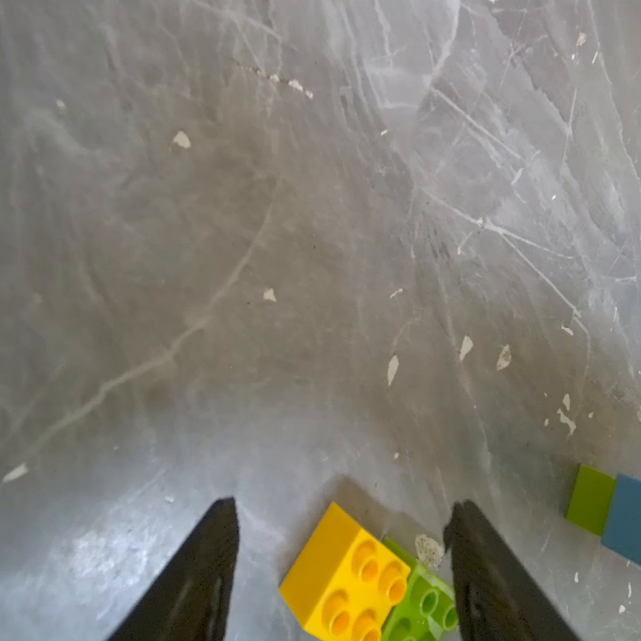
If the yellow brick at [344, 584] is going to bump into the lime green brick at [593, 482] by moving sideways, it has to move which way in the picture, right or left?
right
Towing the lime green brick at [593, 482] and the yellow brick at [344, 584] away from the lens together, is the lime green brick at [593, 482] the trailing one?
no
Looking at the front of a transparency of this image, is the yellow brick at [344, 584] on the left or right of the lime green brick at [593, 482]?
left
